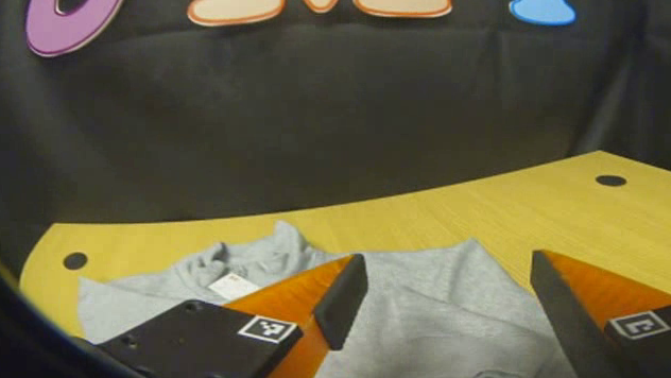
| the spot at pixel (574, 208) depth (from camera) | 15.4 inches |
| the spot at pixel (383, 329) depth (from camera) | 10.8 inches |
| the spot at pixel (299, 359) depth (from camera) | 3.5 inches |
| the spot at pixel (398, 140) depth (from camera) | 18.4 inches |
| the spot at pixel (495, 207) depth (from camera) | 17.1 inches |
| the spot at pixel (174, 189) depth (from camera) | 16.8 inches |
